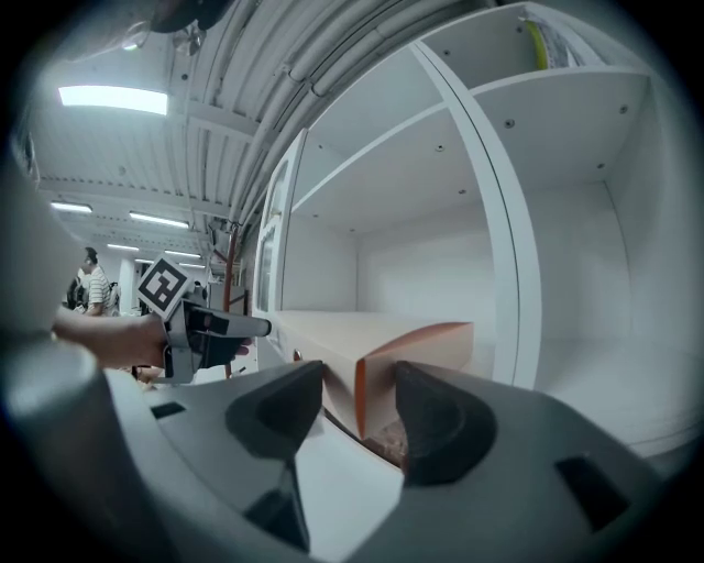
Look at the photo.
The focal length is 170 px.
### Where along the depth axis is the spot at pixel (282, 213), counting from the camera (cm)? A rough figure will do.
38 cm.

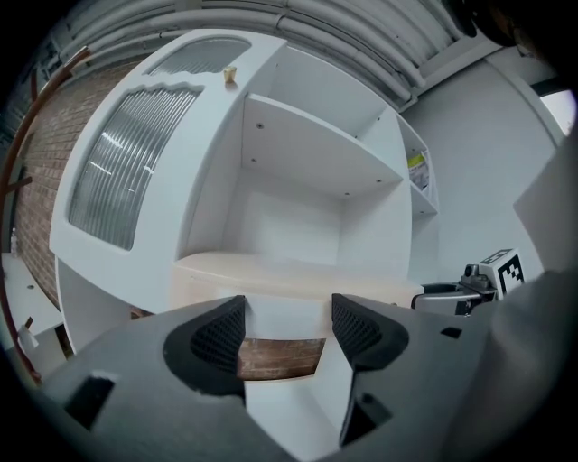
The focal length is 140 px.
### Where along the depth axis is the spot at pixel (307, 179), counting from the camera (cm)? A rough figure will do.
39 cm.

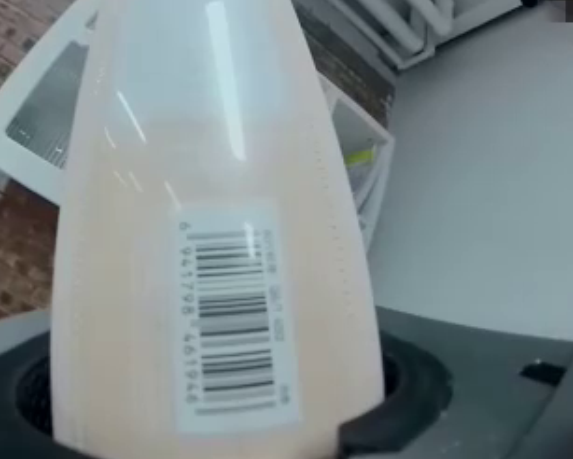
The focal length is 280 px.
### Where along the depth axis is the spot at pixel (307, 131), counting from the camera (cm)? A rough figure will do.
9 cm.

